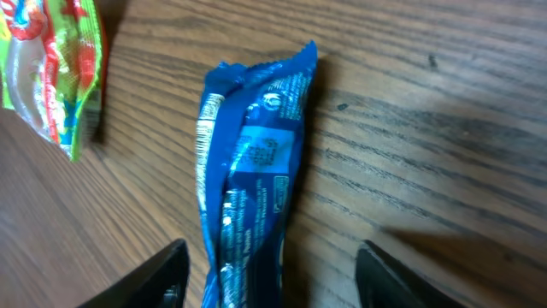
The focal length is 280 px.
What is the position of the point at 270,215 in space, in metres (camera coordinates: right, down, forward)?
(0.000, 0.024, 0.109)

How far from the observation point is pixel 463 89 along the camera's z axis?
0.308 ft

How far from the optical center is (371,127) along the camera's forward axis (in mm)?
110

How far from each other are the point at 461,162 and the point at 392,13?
2.39 inches

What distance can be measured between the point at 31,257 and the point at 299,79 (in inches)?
14.25

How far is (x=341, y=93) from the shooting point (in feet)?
0.382

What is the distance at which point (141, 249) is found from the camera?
0.632 ft

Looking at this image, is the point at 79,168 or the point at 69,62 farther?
the point at 79,168

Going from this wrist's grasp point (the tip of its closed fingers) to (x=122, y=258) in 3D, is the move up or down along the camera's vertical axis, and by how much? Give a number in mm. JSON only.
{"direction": "down", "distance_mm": 44}

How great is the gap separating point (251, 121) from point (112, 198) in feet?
0.544

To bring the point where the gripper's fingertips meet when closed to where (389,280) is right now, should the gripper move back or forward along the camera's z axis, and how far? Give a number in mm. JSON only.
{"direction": "back", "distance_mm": 26}

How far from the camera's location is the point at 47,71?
7.83 inches

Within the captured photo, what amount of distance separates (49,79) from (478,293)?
0.273 meters

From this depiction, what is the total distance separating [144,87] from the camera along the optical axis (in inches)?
7.41

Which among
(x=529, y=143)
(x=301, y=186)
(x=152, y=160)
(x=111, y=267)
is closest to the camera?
(x=529, y=143)

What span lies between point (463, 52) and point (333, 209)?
7.4cm

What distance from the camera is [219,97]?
0.107 metres

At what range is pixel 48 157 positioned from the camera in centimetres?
27.3

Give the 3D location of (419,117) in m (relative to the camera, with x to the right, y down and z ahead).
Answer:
(0.054, -0.013, 0.101)

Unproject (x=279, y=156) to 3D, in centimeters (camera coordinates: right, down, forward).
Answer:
(0.3, 0.1, 10.7)

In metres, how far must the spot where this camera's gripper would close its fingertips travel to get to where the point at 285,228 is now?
0.037

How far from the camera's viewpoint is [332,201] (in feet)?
0.390

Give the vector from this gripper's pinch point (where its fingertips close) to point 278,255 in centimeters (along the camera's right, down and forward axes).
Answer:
(0.3, 0.9, 2.5)

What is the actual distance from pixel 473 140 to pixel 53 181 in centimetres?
33.2

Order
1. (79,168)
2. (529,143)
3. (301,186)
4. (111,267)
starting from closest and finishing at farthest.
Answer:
(529,143), (301,186), (111,267), (79,168)

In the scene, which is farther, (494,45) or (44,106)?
(44,106)
